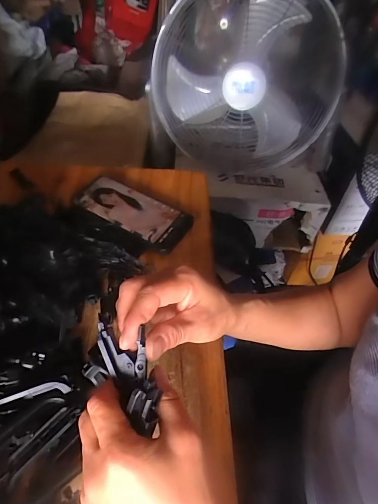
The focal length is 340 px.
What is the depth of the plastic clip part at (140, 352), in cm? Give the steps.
Edges: (141, 325), (141, 378)
Real span across the view ≈ 3.7 cm
Span in the image = 378 - 325 = 53 px
Depth = focal length · real span / span in the image = 340 · 3.7 / 53 = 23.7 cm
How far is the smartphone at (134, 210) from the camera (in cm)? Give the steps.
Edges: (88, 184), (182, 238)
Real span across the view ≈ 15.0 cm
Span in the image = √((182 - 88)² + (238 - 184)²) = 108 px
Depth = focal length · real span / span in the image = 340 · 15.0 / 108 = 47.2 cm
